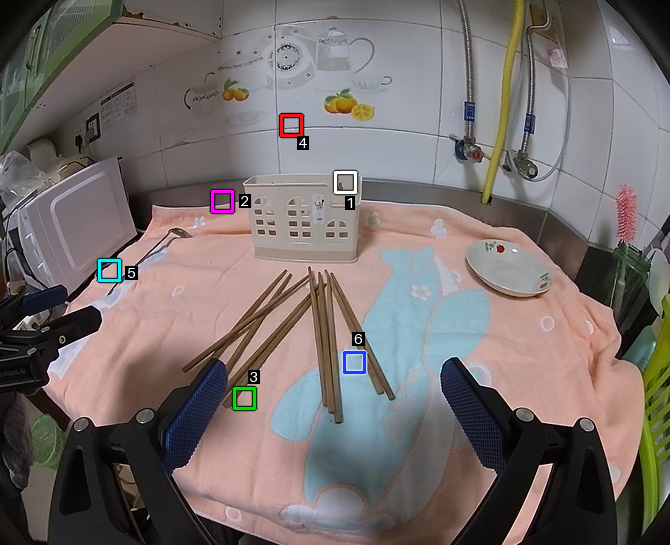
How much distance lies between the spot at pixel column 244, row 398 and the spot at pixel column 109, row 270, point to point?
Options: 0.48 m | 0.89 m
0.48 m
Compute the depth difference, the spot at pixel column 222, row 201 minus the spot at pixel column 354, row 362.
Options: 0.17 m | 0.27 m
0.27 m
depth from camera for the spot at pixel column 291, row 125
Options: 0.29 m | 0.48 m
0.48 m
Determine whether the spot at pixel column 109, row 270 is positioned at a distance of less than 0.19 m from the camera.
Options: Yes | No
No
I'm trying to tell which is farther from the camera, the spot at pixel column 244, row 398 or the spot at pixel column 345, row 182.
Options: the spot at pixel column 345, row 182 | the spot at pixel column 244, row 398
the spot at pixel column 345, row 182
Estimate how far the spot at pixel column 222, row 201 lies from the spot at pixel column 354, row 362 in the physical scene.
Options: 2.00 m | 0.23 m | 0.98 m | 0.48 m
0.48 m
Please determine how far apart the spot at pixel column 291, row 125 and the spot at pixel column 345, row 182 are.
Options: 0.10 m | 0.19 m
0.19 m
